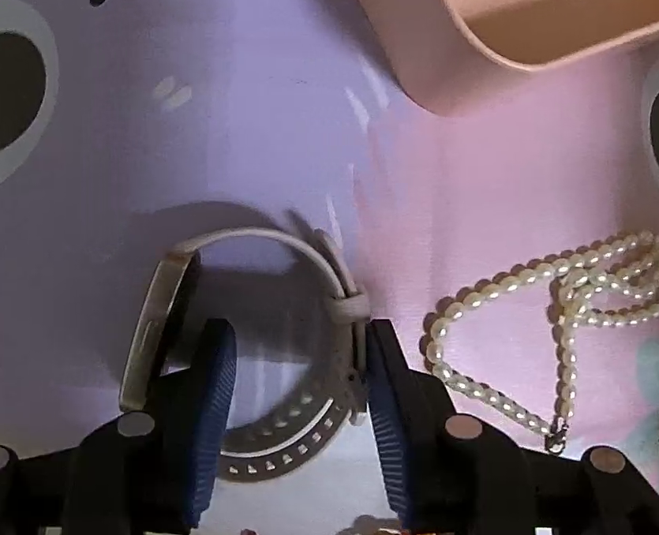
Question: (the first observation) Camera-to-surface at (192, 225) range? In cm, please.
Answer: 12.1

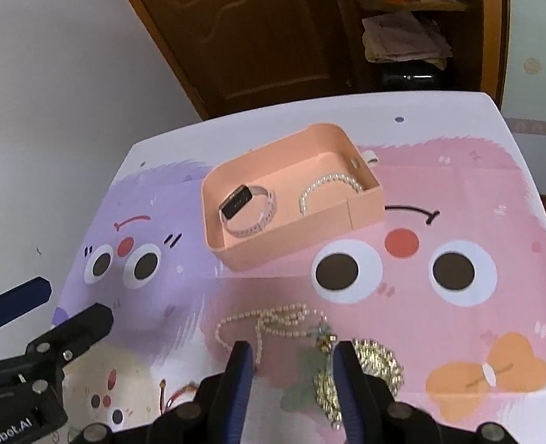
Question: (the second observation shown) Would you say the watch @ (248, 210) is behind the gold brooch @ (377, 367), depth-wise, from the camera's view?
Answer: Yes

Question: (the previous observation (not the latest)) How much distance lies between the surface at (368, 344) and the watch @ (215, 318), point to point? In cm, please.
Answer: 3.9

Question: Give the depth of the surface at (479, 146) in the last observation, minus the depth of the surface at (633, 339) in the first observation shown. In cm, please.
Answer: 18.8

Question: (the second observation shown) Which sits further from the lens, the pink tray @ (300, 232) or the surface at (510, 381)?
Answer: pink tray @ (300, 232)

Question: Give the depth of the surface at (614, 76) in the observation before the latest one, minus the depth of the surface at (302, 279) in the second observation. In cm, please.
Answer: -16.6

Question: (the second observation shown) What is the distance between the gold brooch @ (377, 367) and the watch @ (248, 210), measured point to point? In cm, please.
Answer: 23.0

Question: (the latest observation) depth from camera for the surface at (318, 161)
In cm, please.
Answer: 39.0

